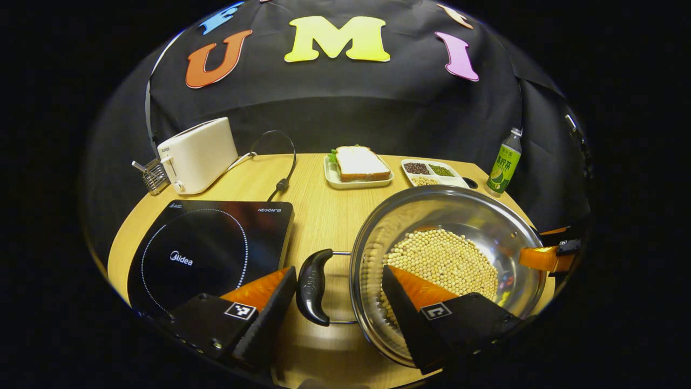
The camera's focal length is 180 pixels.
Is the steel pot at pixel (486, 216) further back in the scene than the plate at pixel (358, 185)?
No.
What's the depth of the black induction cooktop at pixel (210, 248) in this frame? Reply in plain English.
146 millimetres, roughly.
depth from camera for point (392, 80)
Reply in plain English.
I'd say 399 millimetres.
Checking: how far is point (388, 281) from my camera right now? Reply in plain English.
I'd estimate 125 millimetres.
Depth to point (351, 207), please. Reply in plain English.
I'd estimate 282 millimetres.
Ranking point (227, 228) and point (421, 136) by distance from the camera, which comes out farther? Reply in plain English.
Point (421, 136) is deeper.
